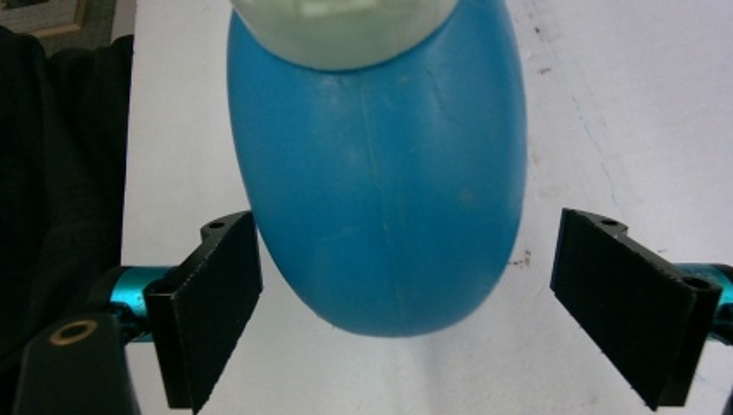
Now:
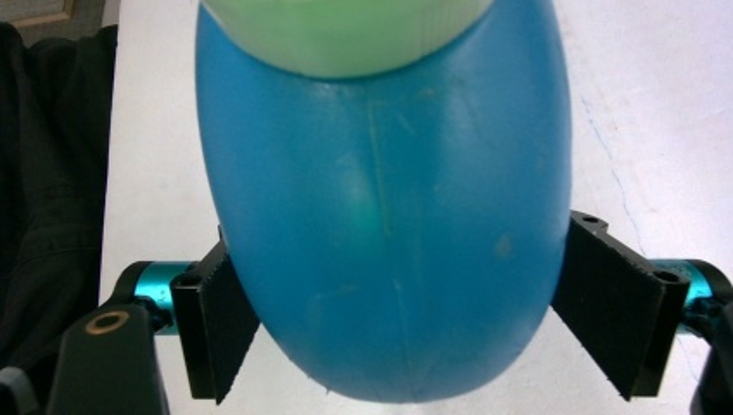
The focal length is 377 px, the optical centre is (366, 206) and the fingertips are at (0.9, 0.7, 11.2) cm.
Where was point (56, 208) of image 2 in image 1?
[77, 206]
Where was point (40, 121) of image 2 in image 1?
[62, 126]
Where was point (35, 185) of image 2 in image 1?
[58, 185]
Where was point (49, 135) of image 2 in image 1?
[70, 139]
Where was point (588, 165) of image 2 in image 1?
[578, 159]
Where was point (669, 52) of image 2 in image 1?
[655, 52]
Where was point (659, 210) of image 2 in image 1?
[646, 200]
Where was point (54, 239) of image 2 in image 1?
[76, 234]
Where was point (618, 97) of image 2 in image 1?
[606, 95]
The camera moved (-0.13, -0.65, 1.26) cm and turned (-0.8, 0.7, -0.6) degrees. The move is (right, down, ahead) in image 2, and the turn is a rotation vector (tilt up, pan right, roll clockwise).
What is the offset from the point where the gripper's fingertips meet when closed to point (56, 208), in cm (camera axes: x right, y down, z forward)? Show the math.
In image 1: (77, 206)
Lens distortion: small
Without the rotation = (77, 206) rotated by (0.8, -0.7, 0.6) degrees = (70, 198)
Disparity in x = 70 − 56 = 14 px
Pixels from centre = 70 − 366 = -296 px
Depth = (focal length × move right − pixels from centre × move ahead) ÷ disparity = (377 × (-0.13) − (-296) × 1.26) ÷ 14 = (-49.01 − (-372.96)) ÷ 14 = 323.95 ÷ 14 = 23.1 cm
Right of the camera ≈ -19.2 cm
Down from the camera ≈ 0.1 cm
Offset = (right, down, depth) − fingertips = (-19.2, 0.1, 23.1) − (0.9, 0.7, 11.2) = (-20.1, -0.6, 11.9) cm
Between the fingers? no
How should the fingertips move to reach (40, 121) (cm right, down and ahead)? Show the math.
In image 1: (62, 126)
Lens distortion: small
Without the rotation = (62, 126) rotated by (0.8, -0.7, 0.6) degrees = (54, 116)
Disparity in x = 54 − 40 = 14 px
Pixels from centre = 54 − 366 = -312 px
Depth = (focal length × move right − pixels from centre × move ahead) ÷ disparity = (377 × (-0.13) − (-312) × 1.26) ÷ 14 = (-49.01 − (-393.12)) ÷ 14 = 344.11 ÷ 14 = 24.6 cm
Right of the camera ≈ -21.5 cm
Down from the camera ≈ -5.6 cm
Offset = (right, down, depth) − fingertips = (-21.5, -5.6, 24.6) − (0.9, 0.7, 11.2) = (-22.4, -6.3, 13.4) cm
Between the fingers? no
